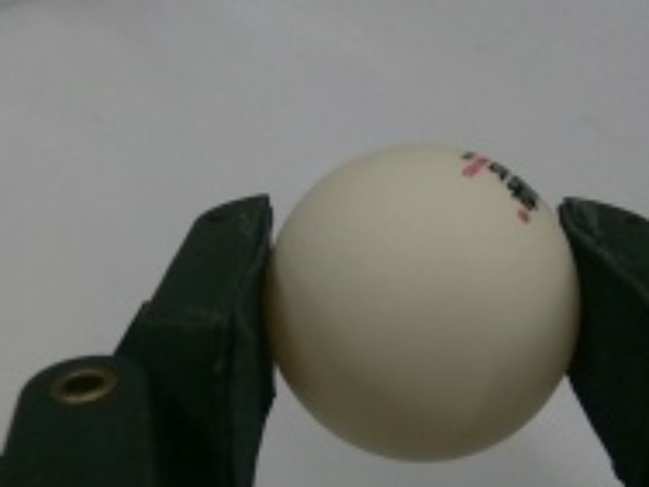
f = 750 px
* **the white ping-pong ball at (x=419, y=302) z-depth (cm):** 8.1
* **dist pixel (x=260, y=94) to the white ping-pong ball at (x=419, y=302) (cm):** 21.4
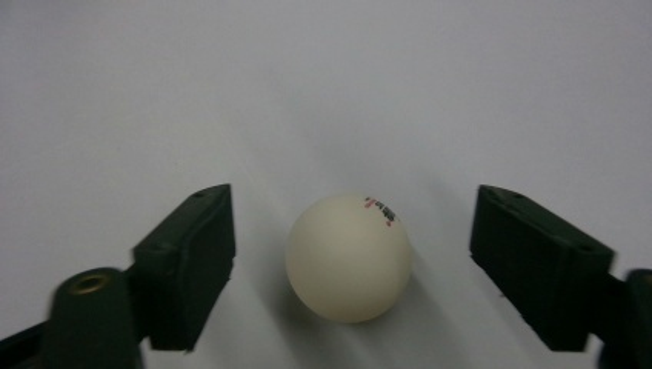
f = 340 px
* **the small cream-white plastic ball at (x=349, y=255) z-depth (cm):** 9.2
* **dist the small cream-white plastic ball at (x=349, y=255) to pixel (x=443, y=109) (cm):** 9.9
